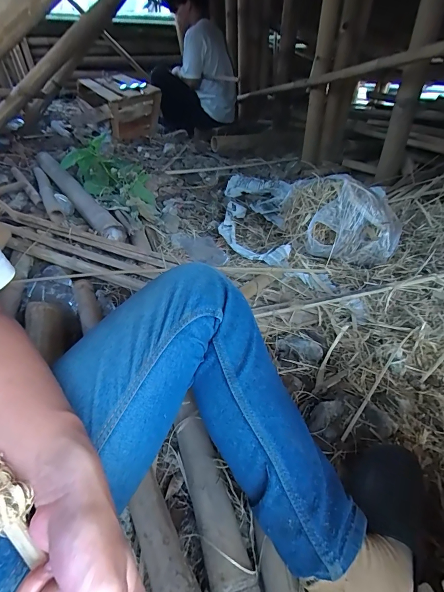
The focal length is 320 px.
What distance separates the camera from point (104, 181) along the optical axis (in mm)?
1199

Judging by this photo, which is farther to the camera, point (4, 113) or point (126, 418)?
point (4, 113)

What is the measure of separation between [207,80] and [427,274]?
1793 millimetres

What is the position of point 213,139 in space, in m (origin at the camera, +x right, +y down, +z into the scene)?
(-0.050, -0.914, 1.845)

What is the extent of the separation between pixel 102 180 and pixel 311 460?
118.5 cm

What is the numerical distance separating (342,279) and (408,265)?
0.182 metres

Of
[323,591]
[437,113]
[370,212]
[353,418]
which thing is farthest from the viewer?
[437,113]

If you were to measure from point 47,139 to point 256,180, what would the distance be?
1.404 metres

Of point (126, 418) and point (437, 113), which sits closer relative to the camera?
point (126, 418)

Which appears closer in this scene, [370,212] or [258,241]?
[370,212]

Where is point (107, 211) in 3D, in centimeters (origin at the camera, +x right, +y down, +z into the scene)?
(-37.0, -27.3, 101.7)

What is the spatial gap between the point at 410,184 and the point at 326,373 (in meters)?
1.099

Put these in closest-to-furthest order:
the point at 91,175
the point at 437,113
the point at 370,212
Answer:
the point at 370,212 → the point at 91,175 → the point at 437,113

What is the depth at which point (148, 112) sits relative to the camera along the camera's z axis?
203.1 cm

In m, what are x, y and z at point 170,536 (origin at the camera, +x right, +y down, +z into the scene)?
(-0.065, 0.304, 0.399)

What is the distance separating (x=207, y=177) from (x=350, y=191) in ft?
2.761

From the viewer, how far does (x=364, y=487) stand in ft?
1.562

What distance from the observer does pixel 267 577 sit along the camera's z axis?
37.5 cm

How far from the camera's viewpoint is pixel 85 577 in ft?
0.628

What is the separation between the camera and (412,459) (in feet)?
1.607

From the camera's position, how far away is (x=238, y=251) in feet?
3.311

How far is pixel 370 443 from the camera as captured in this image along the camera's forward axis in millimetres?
536

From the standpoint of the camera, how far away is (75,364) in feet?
1.179
